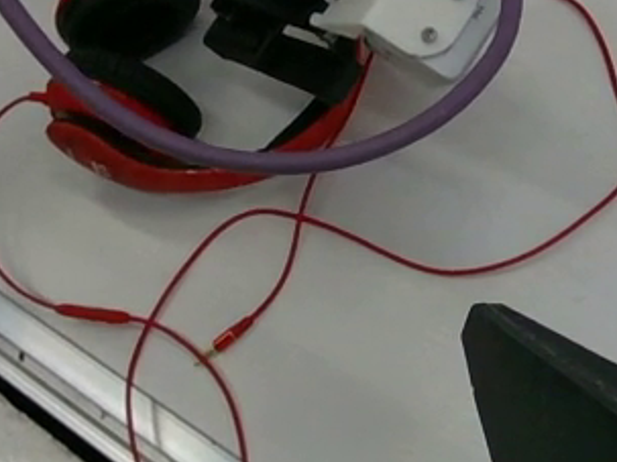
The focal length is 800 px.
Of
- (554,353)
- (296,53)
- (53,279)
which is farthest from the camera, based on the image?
(53,279)

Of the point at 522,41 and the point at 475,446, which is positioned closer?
the point at 475,446

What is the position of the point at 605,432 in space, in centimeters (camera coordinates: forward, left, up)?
(9.9, -3.5, -2.4)

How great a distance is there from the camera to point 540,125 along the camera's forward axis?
0.456 meters

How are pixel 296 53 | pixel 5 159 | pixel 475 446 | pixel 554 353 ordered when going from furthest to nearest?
1. pixel 5 159
2. pixel 475 446
3. pixel 296 53
4. pixel 554 353

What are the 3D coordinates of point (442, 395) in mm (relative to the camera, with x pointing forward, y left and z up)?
(410, -66, -82)

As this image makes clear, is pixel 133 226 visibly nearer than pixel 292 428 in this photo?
No

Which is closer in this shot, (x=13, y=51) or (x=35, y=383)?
(x=35, y=383)

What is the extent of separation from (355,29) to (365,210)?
0.513ft

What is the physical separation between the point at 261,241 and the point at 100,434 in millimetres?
136

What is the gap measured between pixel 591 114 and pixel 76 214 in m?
0.302

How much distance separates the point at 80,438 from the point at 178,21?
0.255 m

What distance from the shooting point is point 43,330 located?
17.78 inches

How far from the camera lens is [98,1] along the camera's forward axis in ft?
1.466

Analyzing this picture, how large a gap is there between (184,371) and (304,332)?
68 mm

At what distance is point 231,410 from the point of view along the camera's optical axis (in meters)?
0.422

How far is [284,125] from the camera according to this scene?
1.566 feet

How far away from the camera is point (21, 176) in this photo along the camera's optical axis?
0.492 meters

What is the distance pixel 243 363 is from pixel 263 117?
0.149 meters

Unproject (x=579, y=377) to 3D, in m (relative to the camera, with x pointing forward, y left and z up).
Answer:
(0.107, -0.035, -0.019)

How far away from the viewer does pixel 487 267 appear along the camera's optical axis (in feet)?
1.403

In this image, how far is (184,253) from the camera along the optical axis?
45.7 centimetres

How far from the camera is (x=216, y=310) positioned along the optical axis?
1.451 ft
